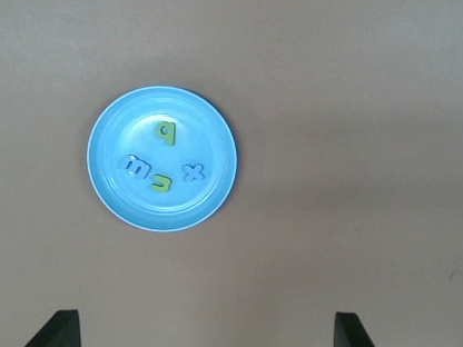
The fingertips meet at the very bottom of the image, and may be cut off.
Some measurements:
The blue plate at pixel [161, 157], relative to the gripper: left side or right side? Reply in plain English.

In this image, the blue plate at pixel [161, 157] sits on the gripper's left.

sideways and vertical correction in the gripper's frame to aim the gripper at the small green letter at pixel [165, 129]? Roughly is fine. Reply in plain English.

Aligning the claw with the small green letter at pixel [165, 129] in the gripper frame takes 8cm left and 8cm up.

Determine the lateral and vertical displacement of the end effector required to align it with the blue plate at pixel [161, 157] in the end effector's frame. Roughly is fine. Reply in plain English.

The sideways and vertical offset from the gripper's axis to the blue plate at pixel [161, 157] is 9cm left and 5cm up.

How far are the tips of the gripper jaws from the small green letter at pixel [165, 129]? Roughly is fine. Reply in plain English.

The small green letter at pixel [165, 129] is located 45cm from the end effector's fingertips.

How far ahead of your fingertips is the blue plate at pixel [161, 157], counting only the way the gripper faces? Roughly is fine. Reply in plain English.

The fingertips would draw even with the blue plate at pixel [161, 157] after a forward move of 44cm.

